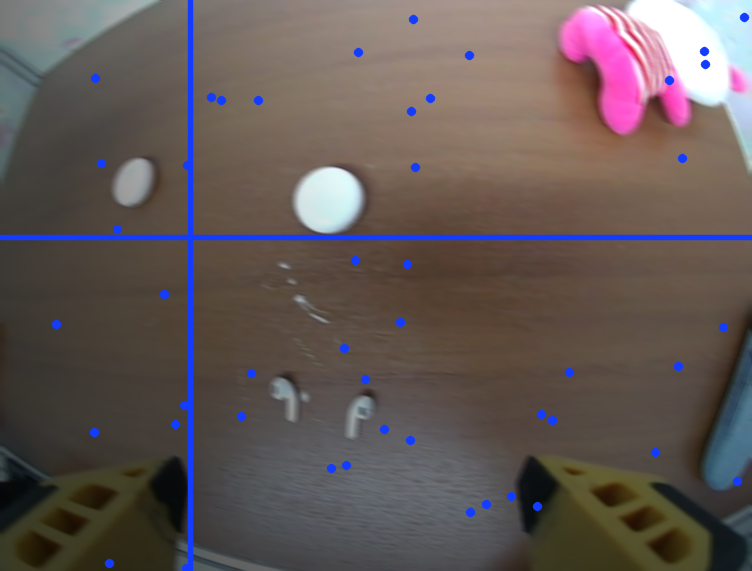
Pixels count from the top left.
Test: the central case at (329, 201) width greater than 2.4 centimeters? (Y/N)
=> Y
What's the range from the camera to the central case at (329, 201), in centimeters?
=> 27.5 centimeters
